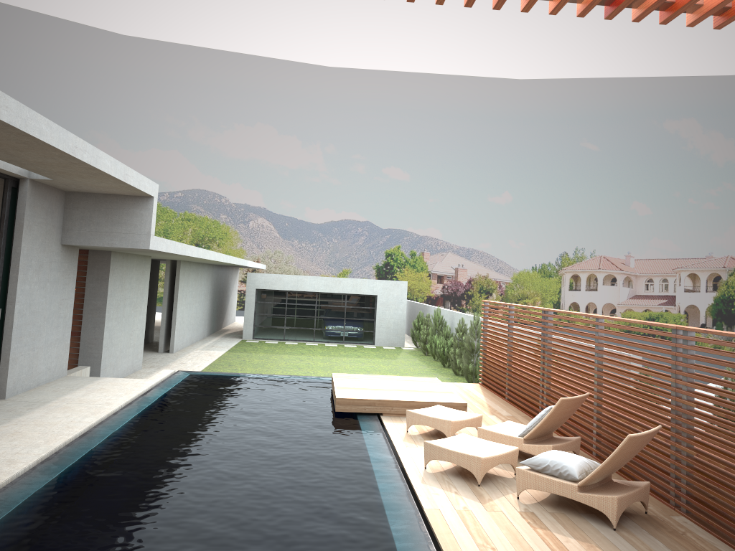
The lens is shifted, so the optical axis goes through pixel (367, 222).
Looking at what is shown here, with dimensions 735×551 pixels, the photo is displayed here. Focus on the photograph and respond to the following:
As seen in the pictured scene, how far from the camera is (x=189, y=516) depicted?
206 inches

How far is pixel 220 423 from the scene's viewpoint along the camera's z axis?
28.0ft

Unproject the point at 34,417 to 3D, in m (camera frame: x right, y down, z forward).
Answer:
(-4.36, 2.55, 8.29)

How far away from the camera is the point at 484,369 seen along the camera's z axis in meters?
12.9

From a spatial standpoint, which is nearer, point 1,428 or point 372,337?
point 1,428

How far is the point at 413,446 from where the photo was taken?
7856 millimetres

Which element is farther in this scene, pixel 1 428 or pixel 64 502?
pixel 1 428

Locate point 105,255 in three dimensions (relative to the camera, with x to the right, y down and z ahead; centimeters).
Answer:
(-561, 72, 1360)

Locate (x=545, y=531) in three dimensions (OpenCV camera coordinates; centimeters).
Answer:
(150, 260, 533)

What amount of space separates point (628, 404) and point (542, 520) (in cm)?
210

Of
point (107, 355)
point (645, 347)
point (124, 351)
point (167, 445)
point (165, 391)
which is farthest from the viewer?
point (124, 351)

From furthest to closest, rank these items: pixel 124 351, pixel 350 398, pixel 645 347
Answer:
pixel 124 351 > pixel 350 398 > pixel 645 347

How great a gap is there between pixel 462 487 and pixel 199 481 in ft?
8.50

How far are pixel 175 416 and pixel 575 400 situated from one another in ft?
17.4

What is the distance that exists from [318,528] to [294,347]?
19507 mm

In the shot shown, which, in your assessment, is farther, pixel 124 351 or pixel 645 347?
pixel 124 351

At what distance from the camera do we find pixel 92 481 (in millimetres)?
5955

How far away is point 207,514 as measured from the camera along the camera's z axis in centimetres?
531

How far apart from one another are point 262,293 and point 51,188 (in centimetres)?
1675

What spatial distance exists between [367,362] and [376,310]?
246 inches

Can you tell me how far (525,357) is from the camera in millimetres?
10588

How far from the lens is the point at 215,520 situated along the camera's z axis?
519cm

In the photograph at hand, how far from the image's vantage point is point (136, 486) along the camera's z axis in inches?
232
